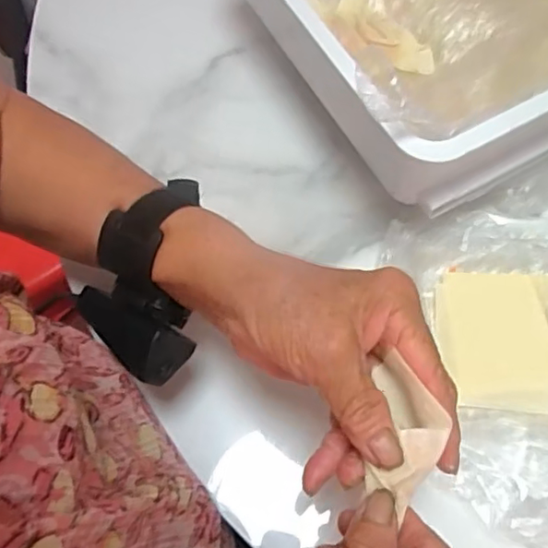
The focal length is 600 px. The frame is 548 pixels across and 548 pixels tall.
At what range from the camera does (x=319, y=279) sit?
0.27m

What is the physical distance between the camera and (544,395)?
1.216 feet

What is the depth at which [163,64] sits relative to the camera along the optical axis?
507mm

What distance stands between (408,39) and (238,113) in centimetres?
14.5

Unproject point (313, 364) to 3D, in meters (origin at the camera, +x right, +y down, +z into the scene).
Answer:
(0.017, 0.037, 0.252)

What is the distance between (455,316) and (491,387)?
0.05 m

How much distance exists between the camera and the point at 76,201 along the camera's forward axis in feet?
1.03

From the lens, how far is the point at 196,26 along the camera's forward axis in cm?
52.4

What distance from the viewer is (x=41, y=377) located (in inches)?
10.43

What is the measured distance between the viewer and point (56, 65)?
50.6 centimetres

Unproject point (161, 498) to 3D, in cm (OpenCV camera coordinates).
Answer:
(-5.3, 10.6, 29.7)

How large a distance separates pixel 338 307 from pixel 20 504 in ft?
0.46

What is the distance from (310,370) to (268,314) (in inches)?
1.16

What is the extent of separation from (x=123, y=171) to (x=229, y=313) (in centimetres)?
10.5

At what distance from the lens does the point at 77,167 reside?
31.9cm

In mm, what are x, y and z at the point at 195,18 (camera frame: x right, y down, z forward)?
(-69, -228, 528)

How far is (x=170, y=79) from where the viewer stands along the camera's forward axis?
0.50 m
